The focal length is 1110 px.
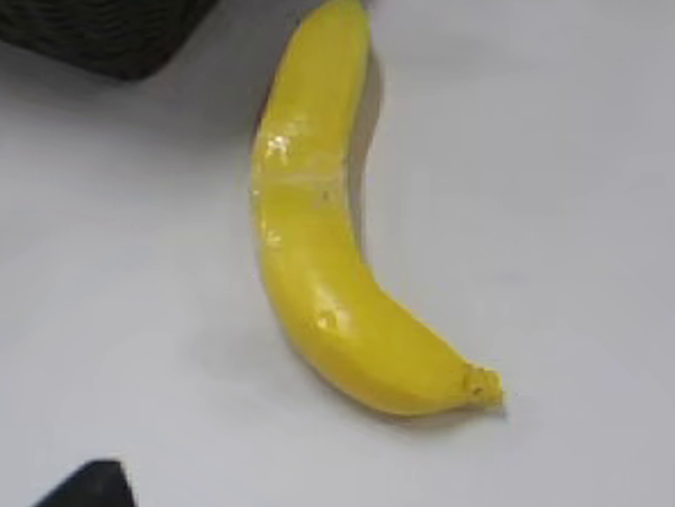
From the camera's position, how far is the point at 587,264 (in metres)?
0.399

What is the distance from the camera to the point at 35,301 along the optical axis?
402mm

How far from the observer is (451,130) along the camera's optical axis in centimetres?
43.8

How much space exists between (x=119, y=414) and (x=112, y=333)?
0.032 m

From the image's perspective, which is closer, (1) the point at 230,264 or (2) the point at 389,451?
(2) the point at 389,451

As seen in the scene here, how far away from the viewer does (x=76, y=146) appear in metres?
0.441

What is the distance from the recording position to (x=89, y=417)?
1.232 feet

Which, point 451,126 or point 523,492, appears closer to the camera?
point 523,492

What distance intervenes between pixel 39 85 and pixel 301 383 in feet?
0.562

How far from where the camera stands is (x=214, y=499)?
35.7 centimetres

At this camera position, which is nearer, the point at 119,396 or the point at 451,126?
the point at 119,396

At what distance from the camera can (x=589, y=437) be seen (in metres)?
0.360

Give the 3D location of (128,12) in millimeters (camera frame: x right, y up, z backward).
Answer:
(-73, 85, -412)

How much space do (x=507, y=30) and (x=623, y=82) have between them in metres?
0.054

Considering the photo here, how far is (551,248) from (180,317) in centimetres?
13.5

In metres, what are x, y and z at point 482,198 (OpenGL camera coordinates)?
(0.055, 0.021, -0.419)

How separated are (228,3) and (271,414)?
0.194 m

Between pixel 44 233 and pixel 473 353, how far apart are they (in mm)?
162

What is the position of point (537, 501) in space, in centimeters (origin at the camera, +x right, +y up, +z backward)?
(6.4, -7.9, -34.9)

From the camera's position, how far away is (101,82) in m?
0.459

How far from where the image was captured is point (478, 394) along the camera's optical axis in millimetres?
358
